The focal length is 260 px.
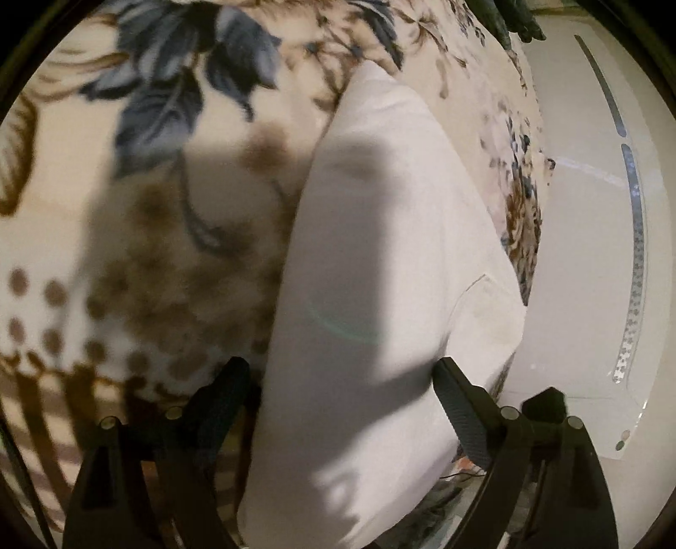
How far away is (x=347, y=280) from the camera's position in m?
0.102

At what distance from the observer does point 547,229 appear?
531mm

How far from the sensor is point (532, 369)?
0.520 metres

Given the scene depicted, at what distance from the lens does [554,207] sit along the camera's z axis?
517 millimetres

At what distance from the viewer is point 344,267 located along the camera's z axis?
10.3cm

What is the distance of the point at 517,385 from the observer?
0.541 metres

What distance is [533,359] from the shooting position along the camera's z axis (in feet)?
1.721
